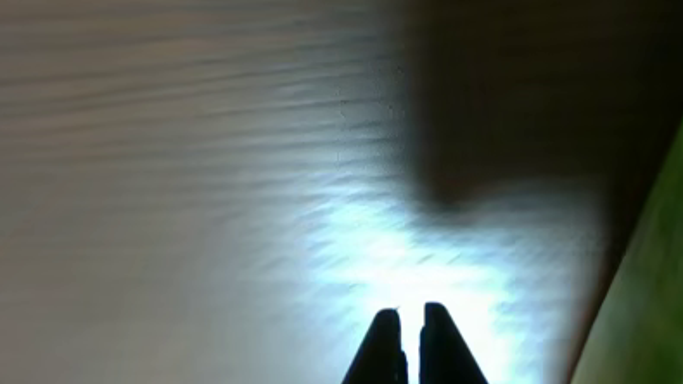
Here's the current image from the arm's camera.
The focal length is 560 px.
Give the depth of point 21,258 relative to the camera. That's 14.2 centimeters.
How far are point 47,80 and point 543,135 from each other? Estimated: 10.1 centimeters.
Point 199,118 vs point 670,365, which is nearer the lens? Point 670,365 is nearer the lens.
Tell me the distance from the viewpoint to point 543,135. Close to 10.0 centimeters.
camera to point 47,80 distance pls It's roughly 12.1 centimeters from the lens.
